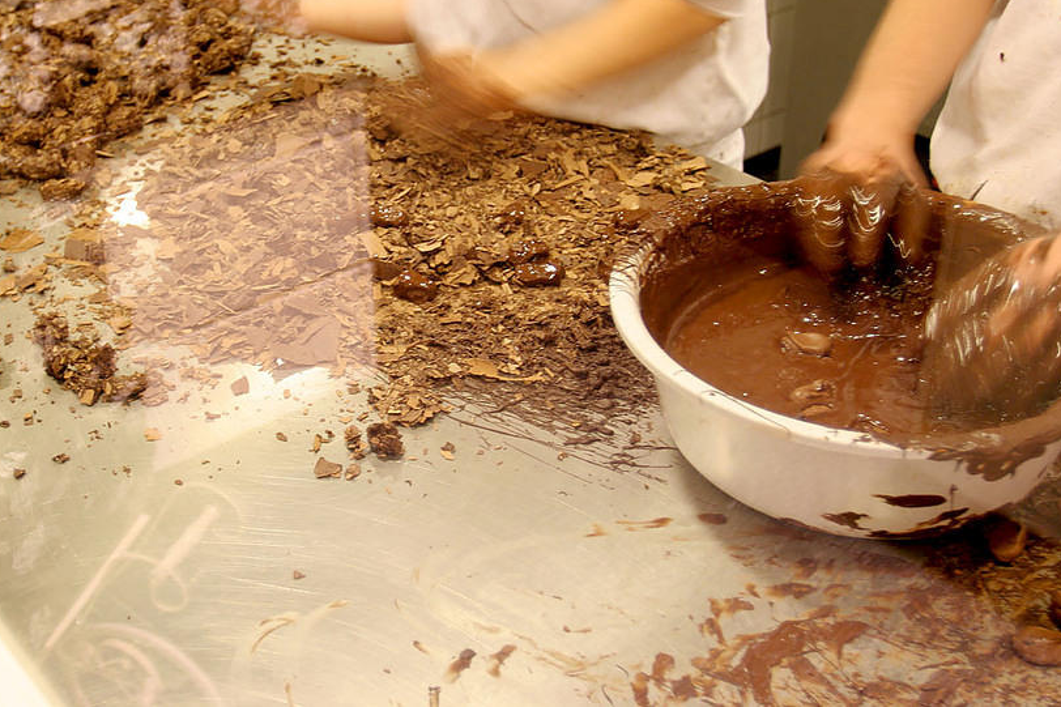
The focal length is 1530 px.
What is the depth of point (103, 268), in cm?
165.5
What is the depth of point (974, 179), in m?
1.45
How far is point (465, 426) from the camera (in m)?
1.41
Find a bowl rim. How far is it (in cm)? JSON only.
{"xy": [745, 409], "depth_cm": 116.6}
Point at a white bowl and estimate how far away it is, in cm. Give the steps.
Location: (810, 448)
Edges: (610, 301), (975, 518)
Apparent span = √((975 − 610)² + (518 − 301)²) = 425 px
Actual span ≈ 32.6 cm
Depth = focal length × actual span ÷ apparent span = 1530 × 32.6 ÷ 425 = 117.4 cm
